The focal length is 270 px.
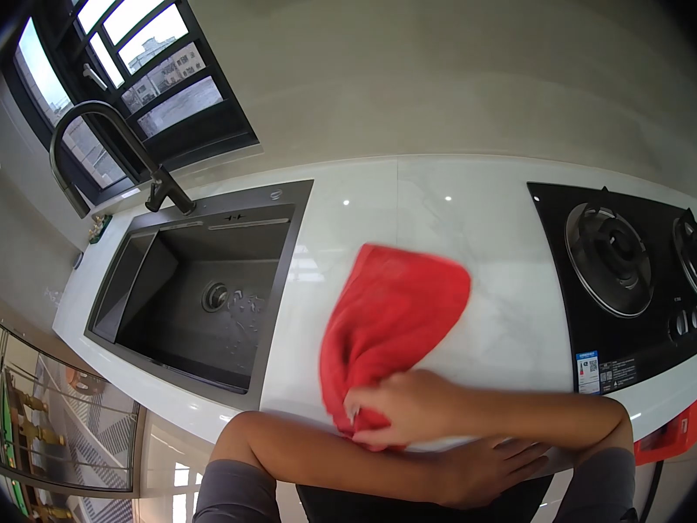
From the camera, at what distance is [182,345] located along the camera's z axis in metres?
0.70

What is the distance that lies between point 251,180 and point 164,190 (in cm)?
23.1

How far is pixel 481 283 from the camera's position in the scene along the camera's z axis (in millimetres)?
356

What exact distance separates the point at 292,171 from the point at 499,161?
0.47m

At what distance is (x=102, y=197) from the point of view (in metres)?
0.90

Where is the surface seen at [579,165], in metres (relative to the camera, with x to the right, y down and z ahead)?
(0.564, -0.237, 0.434)

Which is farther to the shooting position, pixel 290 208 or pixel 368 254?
pixel 290 208

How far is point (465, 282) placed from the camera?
0.34 metres

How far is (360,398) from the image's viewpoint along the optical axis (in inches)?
9.85

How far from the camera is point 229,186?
0.64 m

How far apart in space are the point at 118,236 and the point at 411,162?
104.6 centimetres

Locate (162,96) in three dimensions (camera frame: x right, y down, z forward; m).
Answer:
(-0.519, -0.467, 0.503)

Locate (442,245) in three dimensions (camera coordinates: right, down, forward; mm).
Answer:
(148, -25, 404)

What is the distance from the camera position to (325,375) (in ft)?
0.99

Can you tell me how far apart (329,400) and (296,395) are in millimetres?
64

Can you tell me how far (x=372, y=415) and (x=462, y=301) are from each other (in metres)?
0.19

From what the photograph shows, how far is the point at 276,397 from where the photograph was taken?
1.092 feet

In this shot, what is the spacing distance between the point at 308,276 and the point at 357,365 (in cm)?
18.6

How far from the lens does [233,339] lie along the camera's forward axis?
2.208 feet
